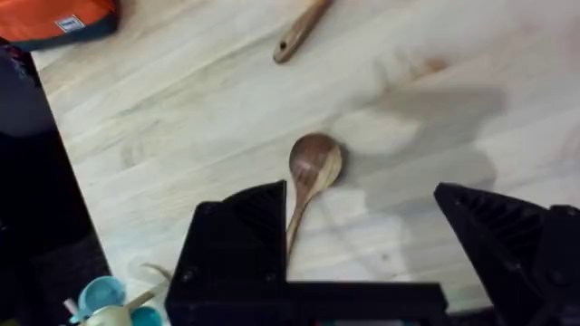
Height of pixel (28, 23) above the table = 6.4 cm
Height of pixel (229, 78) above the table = 0.0 cm
